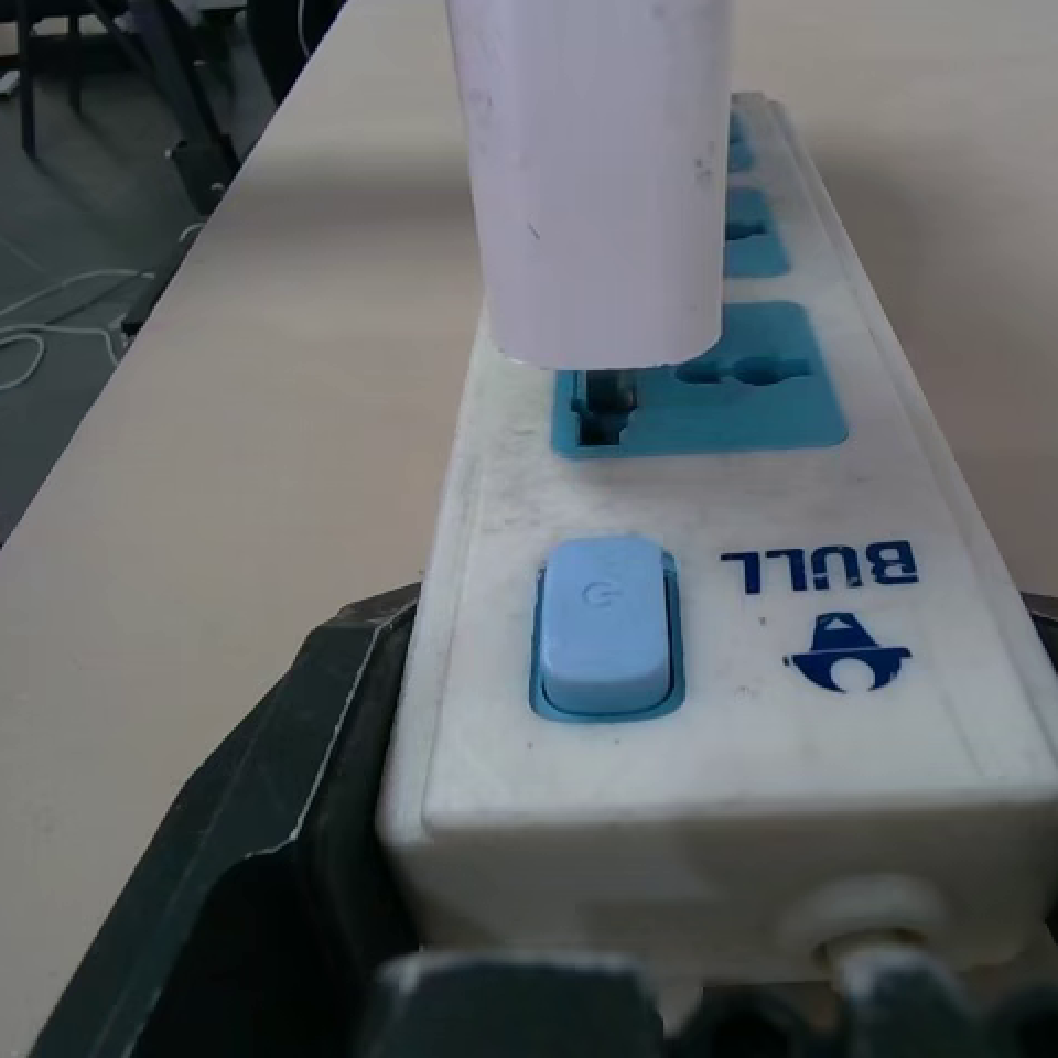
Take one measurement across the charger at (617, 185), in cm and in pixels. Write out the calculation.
True size: about 2.1 cm
Endpoints: (470, 185), (726, 185)
Size in pixels = 726 - 470 = 256 px
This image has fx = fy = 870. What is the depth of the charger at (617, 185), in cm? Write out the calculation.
Depth = focal length * true size / size in pixels = 870 * 2.1 / 256 = 7.1 cm
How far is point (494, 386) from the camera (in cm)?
10.2
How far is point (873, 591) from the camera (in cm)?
7.5
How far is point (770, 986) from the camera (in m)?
0.07
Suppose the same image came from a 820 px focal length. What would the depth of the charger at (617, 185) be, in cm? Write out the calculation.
Depth = focal length * true size / size in pixels = 820 * 2.1 / 256 = 6.7 cm
